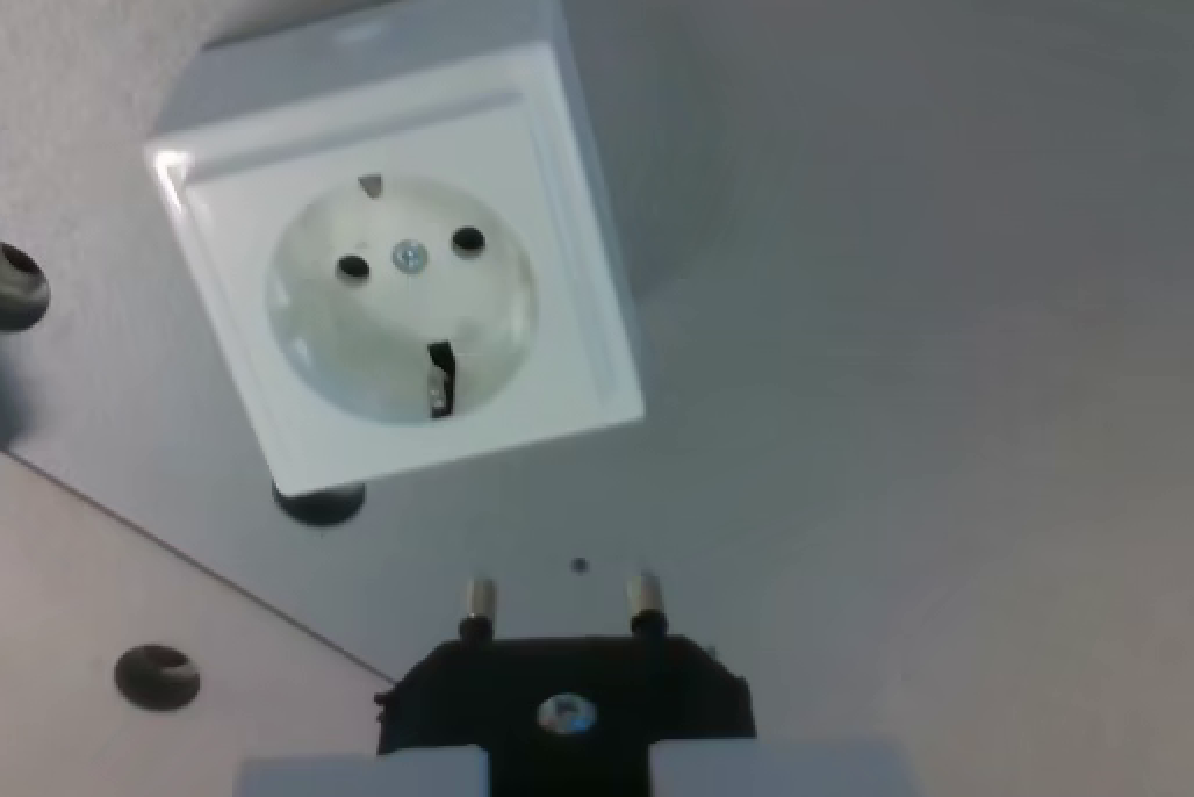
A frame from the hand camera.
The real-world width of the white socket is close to 6.0cm.
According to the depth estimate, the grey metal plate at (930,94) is 24.4cm from the camera.
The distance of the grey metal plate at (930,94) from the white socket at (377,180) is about 10.1cm.
